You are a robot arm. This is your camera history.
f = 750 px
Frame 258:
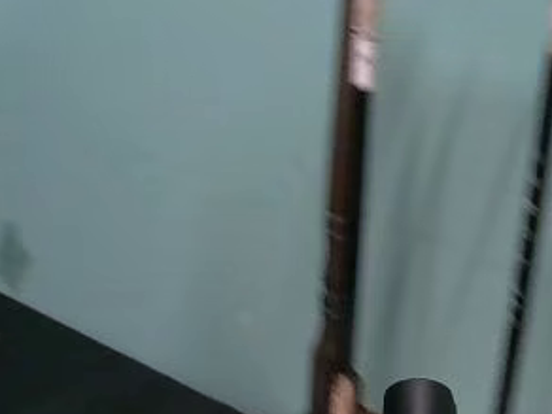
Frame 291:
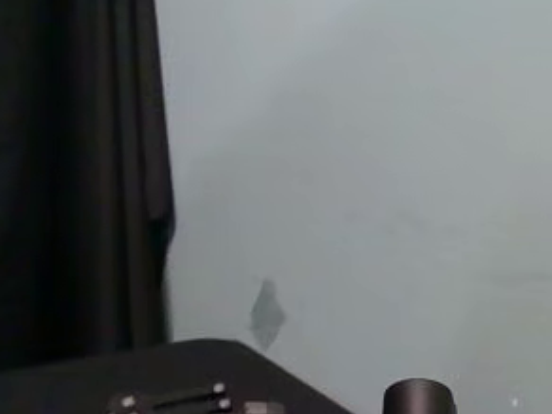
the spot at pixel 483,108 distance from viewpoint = 49.0 cm
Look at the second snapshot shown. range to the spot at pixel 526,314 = 46.3 cm
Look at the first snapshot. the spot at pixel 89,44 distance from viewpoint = 63.6 cm
